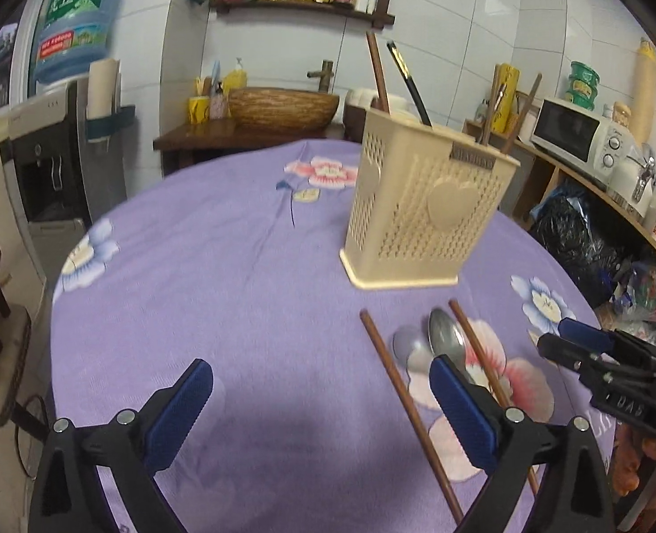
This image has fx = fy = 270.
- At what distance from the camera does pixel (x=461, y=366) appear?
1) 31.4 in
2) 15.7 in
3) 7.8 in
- 3
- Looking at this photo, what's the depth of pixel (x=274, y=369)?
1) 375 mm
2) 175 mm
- 2
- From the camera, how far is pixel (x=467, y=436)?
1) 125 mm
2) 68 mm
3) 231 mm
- 2
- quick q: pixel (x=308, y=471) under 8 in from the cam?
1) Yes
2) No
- 1
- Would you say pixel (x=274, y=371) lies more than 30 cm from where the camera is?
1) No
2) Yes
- 1
